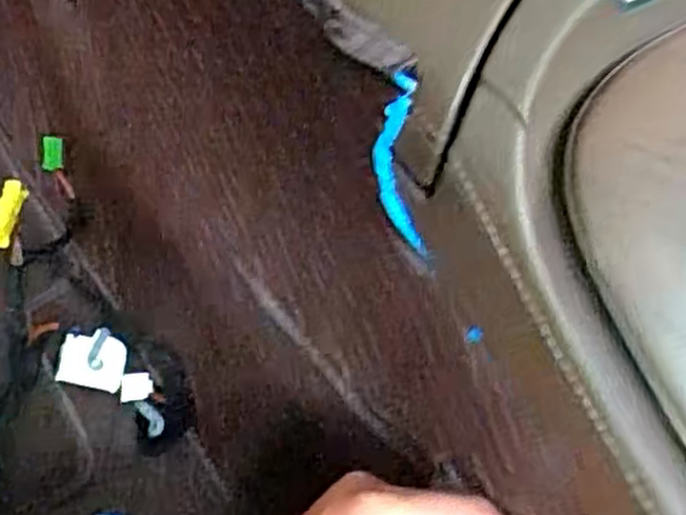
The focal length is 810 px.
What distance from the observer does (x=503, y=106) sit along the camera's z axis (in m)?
0.27

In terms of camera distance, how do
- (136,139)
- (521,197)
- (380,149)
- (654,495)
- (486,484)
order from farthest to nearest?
1. (136,139)
2. (486,484)
3. (380,149)
4. (521,197)
5. (654,495)

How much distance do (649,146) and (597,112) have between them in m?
0.02

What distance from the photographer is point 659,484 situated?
238 millimetres

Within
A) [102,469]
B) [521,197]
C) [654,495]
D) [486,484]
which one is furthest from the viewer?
[102,469]

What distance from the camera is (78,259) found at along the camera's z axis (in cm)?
65.4

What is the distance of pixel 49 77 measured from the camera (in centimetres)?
65.0

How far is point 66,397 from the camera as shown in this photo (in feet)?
2.04

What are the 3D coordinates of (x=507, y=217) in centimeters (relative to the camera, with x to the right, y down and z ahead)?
(5.5, -1.3, 26.8)

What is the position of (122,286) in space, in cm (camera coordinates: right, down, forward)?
(-17.5, 2.3, 64.1)

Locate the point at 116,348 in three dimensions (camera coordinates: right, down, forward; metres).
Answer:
(-0.179, 0.072, 0.638)

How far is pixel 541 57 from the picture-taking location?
0.28 m

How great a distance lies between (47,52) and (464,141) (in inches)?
18.33

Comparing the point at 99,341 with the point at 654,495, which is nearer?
the point at 654,495

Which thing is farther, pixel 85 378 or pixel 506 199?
pixel 85 378

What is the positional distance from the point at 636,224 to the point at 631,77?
5.7 cm

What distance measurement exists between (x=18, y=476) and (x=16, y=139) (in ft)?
0.94

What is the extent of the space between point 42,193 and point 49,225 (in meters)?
0.04

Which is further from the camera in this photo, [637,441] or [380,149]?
[380,149]

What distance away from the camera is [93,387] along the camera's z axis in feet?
2.06

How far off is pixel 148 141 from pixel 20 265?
14.5 cm

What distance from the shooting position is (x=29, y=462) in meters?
0.60

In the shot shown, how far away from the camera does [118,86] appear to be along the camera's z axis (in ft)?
2.16
